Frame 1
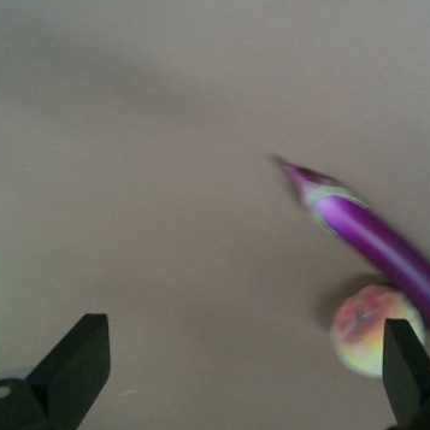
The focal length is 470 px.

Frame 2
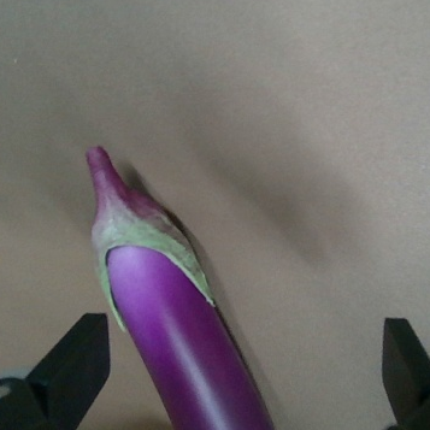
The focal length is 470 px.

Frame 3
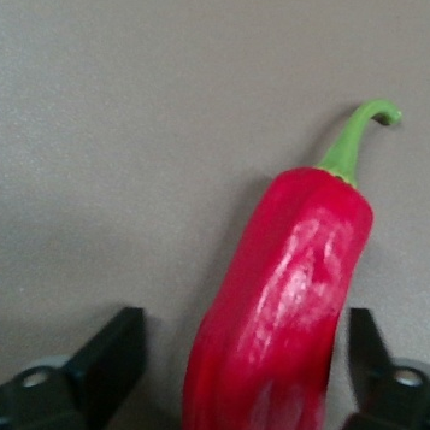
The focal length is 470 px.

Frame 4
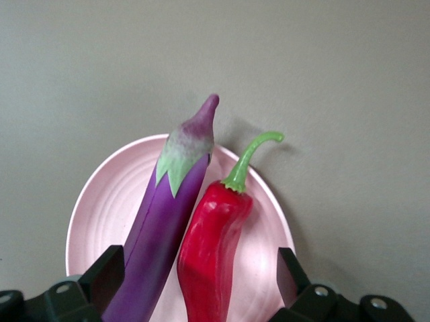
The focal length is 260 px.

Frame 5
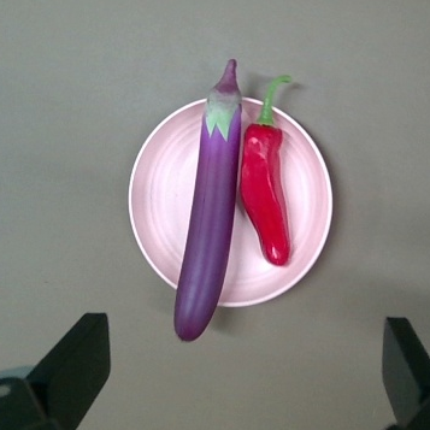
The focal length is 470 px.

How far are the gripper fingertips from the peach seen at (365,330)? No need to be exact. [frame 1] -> About 11 inches.
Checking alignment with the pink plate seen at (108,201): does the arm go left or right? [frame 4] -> Easy: left.
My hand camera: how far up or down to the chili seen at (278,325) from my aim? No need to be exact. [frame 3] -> Go 1 inch up.
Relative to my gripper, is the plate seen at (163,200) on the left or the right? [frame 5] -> Easy: left.
